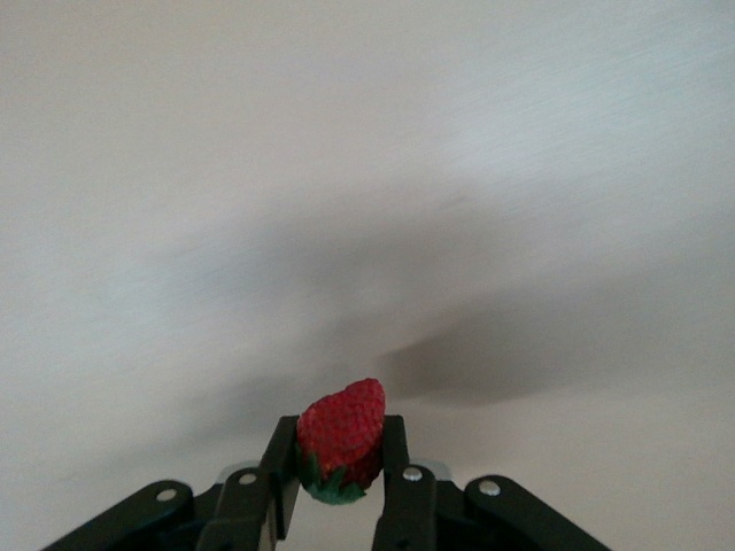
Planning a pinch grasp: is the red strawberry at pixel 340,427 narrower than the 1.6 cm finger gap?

No

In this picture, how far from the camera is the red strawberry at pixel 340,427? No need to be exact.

Close to 14 cm.

